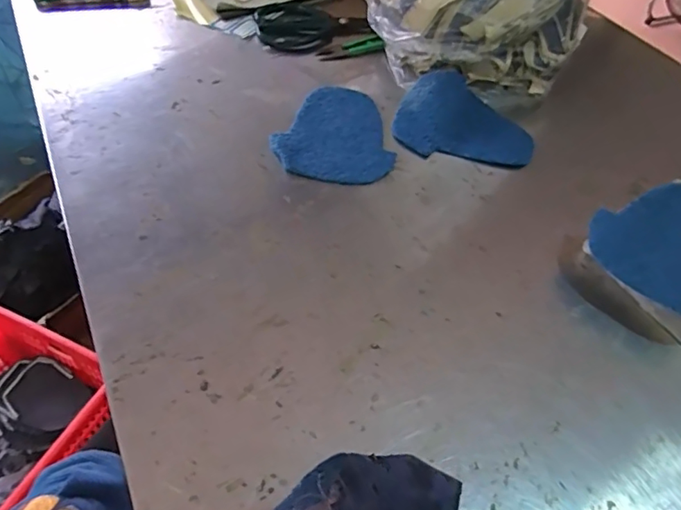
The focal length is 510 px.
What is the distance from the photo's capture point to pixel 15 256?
3.925 feet

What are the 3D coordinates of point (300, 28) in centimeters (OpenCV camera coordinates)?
(-5.5, -31.2, 70.3)

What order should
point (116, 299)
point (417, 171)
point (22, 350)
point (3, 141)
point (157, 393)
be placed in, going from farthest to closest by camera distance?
point (3, 141)
point (22, 350)
point (417, 171)
point (116, 299)
point (157, 393)

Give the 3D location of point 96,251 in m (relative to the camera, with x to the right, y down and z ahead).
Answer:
(-0.209, -0.003, 0.439)

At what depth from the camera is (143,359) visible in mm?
376

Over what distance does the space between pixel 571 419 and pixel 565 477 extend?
0.145ft

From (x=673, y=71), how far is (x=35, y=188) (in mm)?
1512

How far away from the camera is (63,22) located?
0.713 meters

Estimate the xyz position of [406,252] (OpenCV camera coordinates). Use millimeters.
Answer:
(60, -2, 459)

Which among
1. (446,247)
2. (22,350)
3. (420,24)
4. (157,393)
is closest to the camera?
(157,393)

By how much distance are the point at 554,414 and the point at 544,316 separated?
9.2cm

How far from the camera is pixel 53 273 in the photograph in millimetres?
1183

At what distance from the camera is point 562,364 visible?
40.5 cm

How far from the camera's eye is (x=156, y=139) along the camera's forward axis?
53.6 cm

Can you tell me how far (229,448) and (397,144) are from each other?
36.0 cm

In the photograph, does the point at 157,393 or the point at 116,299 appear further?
the point at 116,299

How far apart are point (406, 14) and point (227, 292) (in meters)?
0.401

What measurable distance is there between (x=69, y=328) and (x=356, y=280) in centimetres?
98.1

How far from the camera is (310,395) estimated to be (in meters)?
0.367

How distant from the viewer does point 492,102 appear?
2.089 ft

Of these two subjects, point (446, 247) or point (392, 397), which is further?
point (446, 247)

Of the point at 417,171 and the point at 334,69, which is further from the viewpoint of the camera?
the point at 334,69

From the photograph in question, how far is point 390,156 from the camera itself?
1.789 ft
